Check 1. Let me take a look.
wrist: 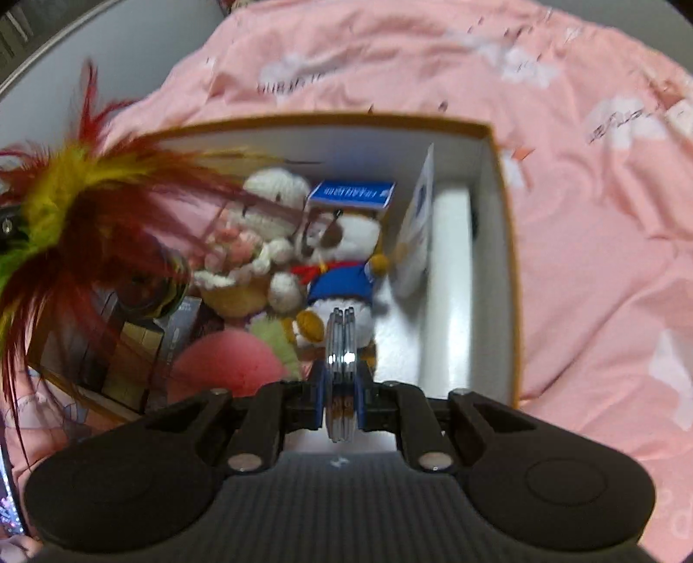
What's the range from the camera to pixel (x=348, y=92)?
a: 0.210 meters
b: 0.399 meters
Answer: b: 0.399 meters
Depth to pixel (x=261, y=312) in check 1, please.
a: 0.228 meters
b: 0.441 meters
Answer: a: 0.228 meters
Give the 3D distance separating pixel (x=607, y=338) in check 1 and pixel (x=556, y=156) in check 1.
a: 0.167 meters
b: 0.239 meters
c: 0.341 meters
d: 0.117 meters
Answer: b: 0.239 meters
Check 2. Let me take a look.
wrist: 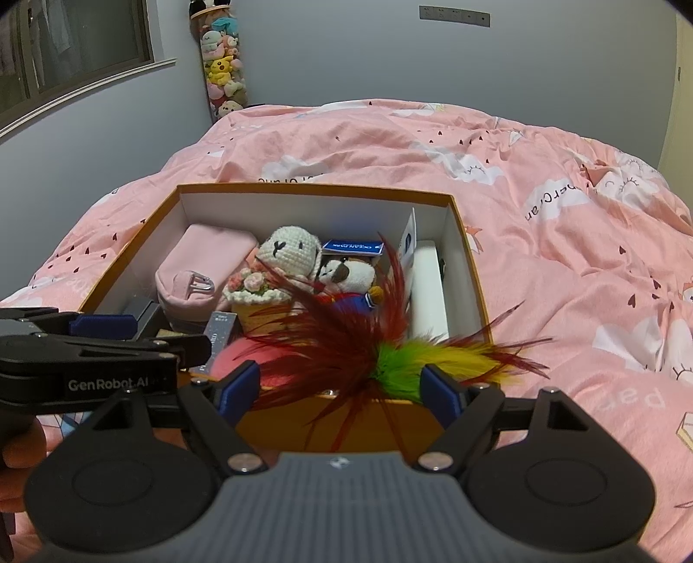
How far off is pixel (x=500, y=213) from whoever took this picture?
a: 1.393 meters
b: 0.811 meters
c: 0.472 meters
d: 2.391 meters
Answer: c: 0.472 meters
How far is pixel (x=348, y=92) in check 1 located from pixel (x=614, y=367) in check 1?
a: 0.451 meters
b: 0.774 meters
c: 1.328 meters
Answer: a: 0.451 meters
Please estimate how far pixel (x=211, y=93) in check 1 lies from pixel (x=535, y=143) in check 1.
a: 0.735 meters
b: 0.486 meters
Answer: b: 0.486 meters
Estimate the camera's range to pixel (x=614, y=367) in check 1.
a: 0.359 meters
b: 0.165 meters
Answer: b: 0.165 meters
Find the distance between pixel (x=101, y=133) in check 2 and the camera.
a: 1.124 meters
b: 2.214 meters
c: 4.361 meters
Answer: a: 1.124 meters
